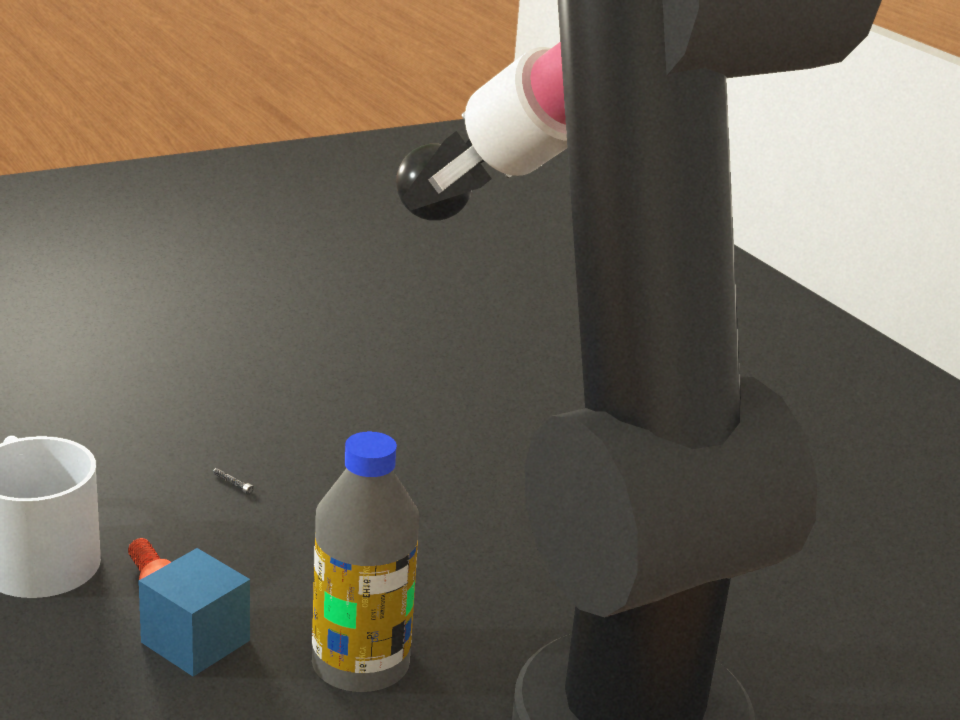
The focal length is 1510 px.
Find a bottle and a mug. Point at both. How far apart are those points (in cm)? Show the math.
Bottle: pixel (364, 571), depth ≈ 89.3 cm
Mug: pixel (47, 527), depth ≈ 97.2 cm
Offset in the image plane ≈ 21.1 cm
Depth offset = 97.2 - 89.3 = 7.9 cm
Total distance = √(offset in the image plane² + depth offset²) = √(21.1² + 7.9²) = 22.5 cm
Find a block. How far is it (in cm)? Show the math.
Pixel: (194, 611)
Opposite edges: (143, 643), (246, 577)
Size in pixels = √((246 - 143)² + (643 - 577)²) = 122 px
Actual size ≈ 8.0 cm
Distance from the camera = focal length × actual size / size in pixels = 1510 × 8.0 / 122 = 99.0 cm
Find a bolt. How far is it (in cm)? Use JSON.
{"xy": [234, 481], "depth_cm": 112.5}
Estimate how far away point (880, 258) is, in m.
1.429
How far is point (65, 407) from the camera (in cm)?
121.1
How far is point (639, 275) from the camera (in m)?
0.762
